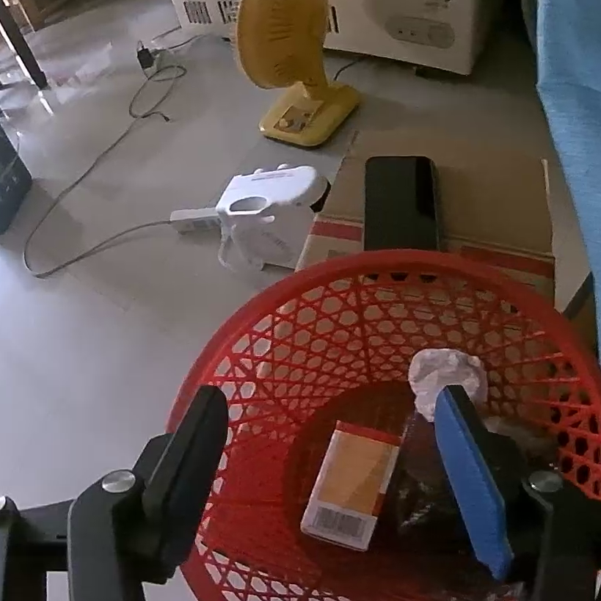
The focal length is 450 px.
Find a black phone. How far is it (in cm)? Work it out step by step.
Pixel: (400, 203)
Edge pixels: (364, 203), (438, 203)
Apparent size = 438 − 364 = 74 px
True size ≈ 7.1 cm
Depth = focal length × true size ÷ apparent size = 450 × 7.1 ÷ 74 = 43.2 cm
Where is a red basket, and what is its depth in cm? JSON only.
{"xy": [255, 332], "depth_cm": 25.4}
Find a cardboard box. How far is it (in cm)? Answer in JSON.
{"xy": [497, 215], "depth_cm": 41.2}
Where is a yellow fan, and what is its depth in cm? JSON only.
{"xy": [288, 28], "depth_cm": 88.9}
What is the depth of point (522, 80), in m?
1.136
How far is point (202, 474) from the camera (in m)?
0.089
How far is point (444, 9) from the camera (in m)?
0.940
